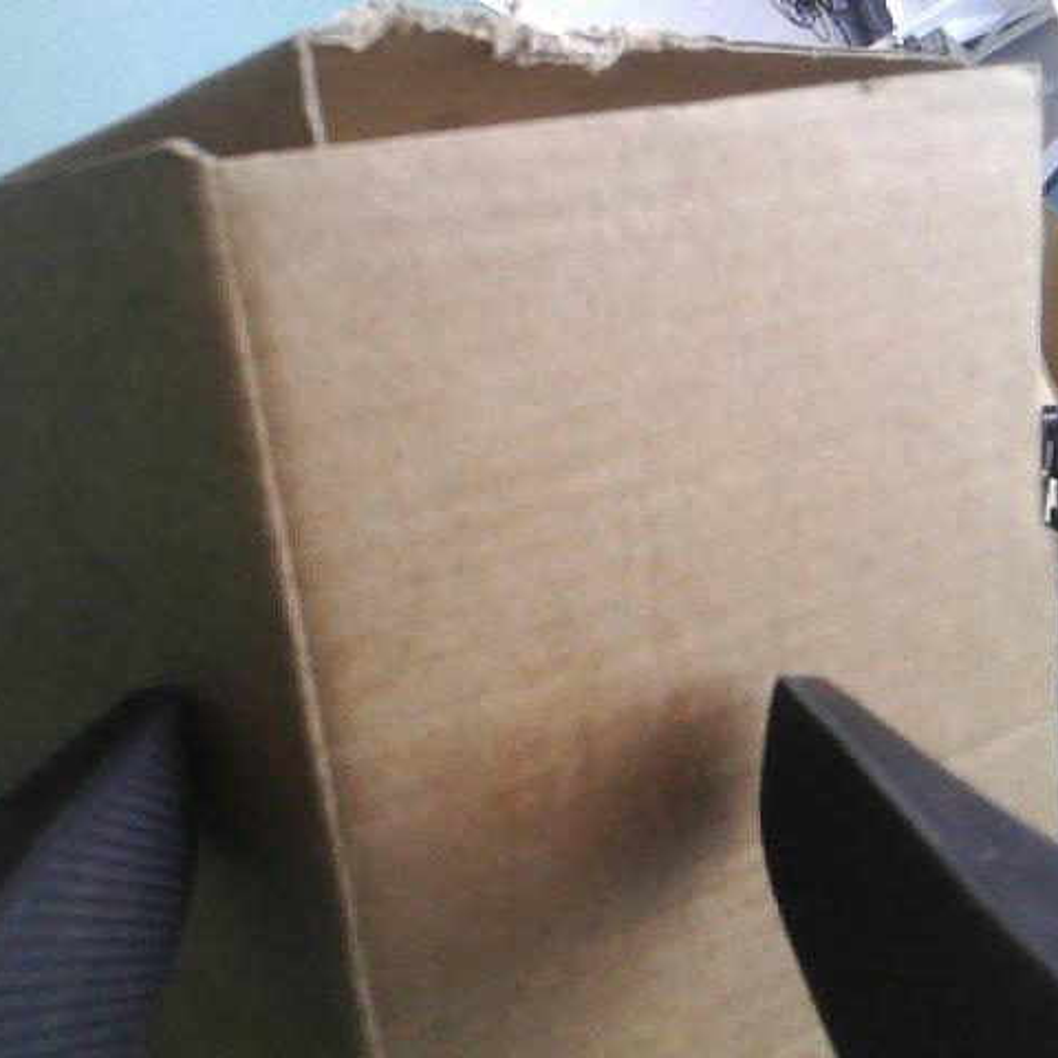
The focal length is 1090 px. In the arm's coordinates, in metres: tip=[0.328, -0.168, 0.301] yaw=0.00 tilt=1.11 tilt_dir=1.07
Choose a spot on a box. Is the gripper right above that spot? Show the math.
Box: at (331, 406)
Spot straight below the gripper: (486, 760)
Offset right in the image ≈ -0.036 m
Offset up in the image ≈ 0.022 m
Image right, in the arm's axes = (cos(yaw), sin(yaw)) = (cos(0.00), sin(0.00)) = (1.000, 0.000)
Image up, in the arm's axes = (-sin(yaw), cos(yaw)) = (0.000, 1.000)
Move = offset right * image right + offset up * image up = -0.036 * (1.000, 0.000) + 0.022 * (0.000, 1.000) = (-0.036, 0.022) m
New position = tip + move = (0.328, -0.168) + (-0.036, 0.022) = (0.292, -0.146) m
Distance to move = sqrt((-0.036)^2 + 0.022^2) = 0.042 m
Lined up (within 0.02 m)? 0.042 >= 0.02, so no
